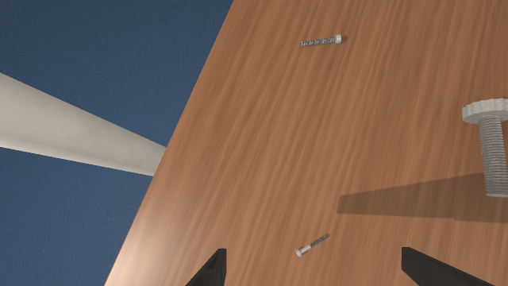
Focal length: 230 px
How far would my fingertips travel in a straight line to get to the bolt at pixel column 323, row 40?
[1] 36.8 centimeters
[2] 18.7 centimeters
[2]
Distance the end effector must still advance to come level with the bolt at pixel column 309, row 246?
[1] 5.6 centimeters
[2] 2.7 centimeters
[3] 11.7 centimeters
[1]
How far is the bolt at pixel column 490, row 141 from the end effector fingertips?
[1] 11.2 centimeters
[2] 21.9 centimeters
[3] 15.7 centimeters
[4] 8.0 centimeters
[3]
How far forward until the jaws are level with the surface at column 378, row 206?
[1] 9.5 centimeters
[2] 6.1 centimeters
[2]
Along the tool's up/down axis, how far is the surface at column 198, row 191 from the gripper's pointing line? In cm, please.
Up 1.2 centimeters
